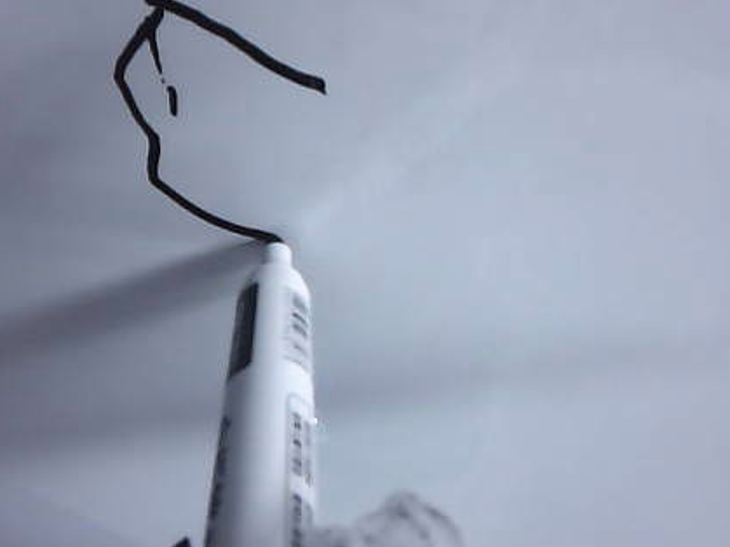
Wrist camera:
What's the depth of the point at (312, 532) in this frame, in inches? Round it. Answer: I'd estimate 4 inches.
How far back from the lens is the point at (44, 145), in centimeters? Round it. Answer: About 19 centimeters.
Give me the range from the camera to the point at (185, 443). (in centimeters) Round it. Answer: I'd say 26 centimeters.
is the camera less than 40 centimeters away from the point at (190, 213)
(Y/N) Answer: Y
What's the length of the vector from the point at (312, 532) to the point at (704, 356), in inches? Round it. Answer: It's about 4 inches.
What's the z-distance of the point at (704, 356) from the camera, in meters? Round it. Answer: About 0.17 meters from the camera.
